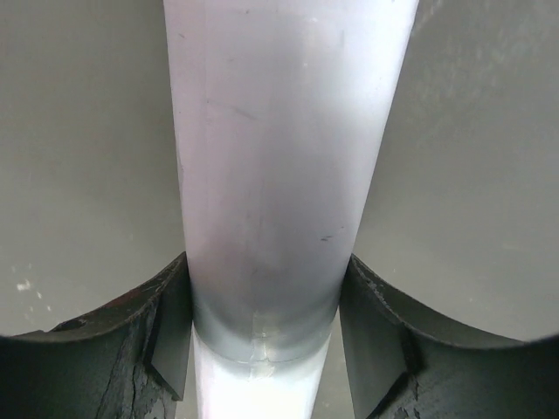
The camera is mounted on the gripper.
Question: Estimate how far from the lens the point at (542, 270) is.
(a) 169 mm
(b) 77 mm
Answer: a

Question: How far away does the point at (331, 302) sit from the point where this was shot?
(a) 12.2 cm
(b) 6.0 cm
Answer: a

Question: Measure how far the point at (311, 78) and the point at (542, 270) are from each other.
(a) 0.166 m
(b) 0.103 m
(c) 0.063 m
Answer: a

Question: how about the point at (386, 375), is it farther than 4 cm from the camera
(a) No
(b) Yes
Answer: b

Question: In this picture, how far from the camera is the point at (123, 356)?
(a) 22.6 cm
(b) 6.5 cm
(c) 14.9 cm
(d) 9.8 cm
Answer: b

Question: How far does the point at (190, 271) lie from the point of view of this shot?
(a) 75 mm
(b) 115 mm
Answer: b

